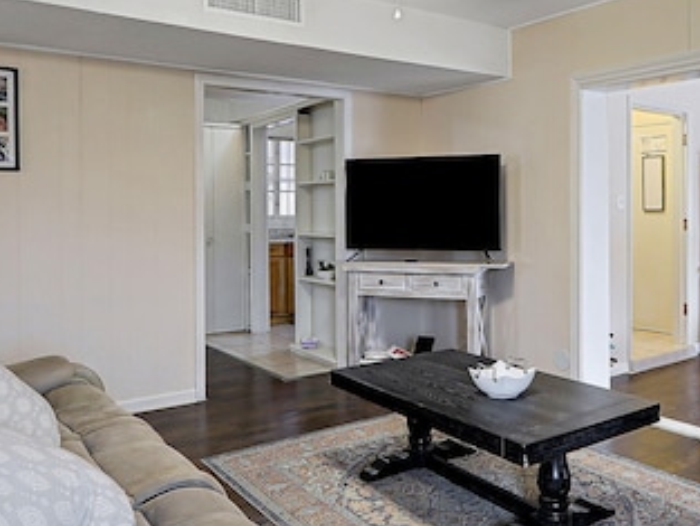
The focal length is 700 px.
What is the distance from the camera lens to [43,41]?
376 centimetres

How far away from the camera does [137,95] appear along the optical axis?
4330 mm

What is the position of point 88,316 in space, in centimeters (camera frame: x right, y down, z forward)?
(-147, 29, 429)

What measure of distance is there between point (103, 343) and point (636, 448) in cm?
303

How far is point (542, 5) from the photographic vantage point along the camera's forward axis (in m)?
3.92

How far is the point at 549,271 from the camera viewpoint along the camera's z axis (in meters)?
4.37

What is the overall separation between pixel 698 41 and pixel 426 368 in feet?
7.04

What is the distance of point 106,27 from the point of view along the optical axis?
3443 millimetres

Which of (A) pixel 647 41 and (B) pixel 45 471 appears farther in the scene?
(A) pixel 647 41

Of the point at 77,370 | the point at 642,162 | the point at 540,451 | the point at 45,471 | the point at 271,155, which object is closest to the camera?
the point at 45,471

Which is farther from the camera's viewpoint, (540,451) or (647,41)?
(647,41)

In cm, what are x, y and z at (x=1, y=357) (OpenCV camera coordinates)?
(-182, 48, 406)

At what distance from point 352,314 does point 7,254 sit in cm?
215

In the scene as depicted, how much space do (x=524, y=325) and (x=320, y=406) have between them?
1.41 meters

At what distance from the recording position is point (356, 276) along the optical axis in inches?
196

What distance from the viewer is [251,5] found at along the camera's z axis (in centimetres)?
352

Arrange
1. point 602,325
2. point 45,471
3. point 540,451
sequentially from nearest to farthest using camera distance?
point 45,471, point 540,451, point 602,325

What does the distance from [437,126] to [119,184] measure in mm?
2317

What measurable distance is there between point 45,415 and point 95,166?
2.41m

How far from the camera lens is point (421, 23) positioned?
411cm

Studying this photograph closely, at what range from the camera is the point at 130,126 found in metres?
4.33

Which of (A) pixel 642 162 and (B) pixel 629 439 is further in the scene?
(A) pixel 642 162

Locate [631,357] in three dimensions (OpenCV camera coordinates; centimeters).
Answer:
(212, 70, 505)
